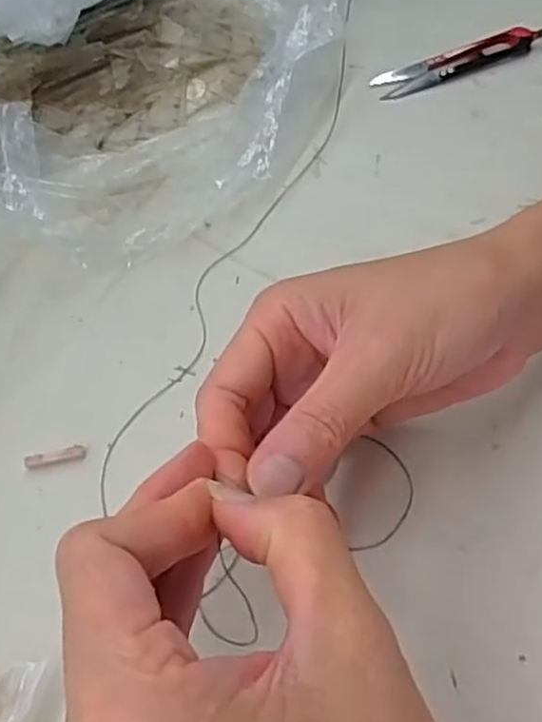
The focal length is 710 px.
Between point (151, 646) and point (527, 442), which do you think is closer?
point (151, 646)

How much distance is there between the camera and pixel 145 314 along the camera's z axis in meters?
0.340

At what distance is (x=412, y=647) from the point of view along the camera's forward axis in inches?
10.06

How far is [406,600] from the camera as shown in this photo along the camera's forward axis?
0.868 feet

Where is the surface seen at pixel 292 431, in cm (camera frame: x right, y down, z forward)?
(0.6, 2.1, 22.2)

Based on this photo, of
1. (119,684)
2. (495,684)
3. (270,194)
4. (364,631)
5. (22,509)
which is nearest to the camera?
(119,684)

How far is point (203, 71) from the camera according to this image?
1.449 feet

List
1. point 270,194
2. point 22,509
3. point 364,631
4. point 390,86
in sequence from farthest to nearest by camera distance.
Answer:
1. point 390,86
2. point 270,194
3. point 22,509
4. point 364,631

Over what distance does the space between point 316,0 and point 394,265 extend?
0.797 feet

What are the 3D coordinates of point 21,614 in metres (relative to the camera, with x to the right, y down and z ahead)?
(-0.091, 0.091, 0.261)

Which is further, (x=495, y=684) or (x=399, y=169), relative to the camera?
(x=399, y=169)

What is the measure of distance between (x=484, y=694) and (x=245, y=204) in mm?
243

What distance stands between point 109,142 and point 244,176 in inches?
3.65

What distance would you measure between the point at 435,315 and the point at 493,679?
0.123 metres

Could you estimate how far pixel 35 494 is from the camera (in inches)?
11.39

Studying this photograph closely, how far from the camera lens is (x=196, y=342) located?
12.94 inches

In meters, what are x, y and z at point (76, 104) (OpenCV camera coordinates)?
(-0.121, -0.160, 0.421)

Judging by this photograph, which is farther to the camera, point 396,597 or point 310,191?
point 310,191

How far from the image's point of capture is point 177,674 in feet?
0.473

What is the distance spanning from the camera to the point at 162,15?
453 mm

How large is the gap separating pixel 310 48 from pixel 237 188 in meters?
0.103

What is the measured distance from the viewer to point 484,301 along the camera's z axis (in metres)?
0.236

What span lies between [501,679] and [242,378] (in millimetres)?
131
